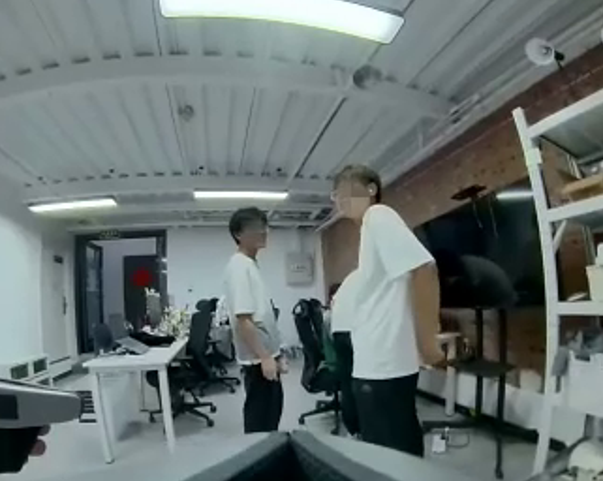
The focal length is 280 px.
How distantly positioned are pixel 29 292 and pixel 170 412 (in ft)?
10.83

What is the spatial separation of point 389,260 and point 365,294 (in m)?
0.17

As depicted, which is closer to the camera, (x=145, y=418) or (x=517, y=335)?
(x=517, y=335)

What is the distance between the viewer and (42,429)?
0.480 ft

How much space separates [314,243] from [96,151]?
11.810 ft

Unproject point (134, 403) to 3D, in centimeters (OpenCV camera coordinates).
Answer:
(-169.3, 157.4, 226.0)

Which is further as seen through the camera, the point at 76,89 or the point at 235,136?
the point at 235,136

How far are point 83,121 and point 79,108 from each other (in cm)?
19.4

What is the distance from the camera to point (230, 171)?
3.66 meters

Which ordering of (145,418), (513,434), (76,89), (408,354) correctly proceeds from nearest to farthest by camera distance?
(408,354) → (513,434) → (76,89) → (145,418)

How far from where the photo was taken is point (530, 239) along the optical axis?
1.32m

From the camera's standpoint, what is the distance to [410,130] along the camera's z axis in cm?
294.8

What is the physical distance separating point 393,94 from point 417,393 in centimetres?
280.9

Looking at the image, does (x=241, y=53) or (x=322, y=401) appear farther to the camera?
(x=322, y=401)

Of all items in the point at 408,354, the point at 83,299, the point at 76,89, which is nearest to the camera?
the point at 408,354

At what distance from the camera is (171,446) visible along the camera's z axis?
1.49 m

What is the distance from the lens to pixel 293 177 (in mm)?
3739

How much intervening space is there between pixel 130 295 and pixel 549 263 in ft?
17.62

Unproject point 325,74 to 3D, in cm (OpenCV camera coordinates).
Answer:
(18.7, -126.4, 206.0)

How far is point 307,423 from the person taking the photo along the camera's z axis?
2079mm

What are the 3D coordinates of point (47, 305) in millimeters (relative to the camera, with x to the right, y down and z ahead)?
(-3928, 837, 3383)

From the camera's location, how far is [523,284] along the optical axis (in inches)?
52.96

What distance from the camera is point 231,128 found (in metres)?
2.78
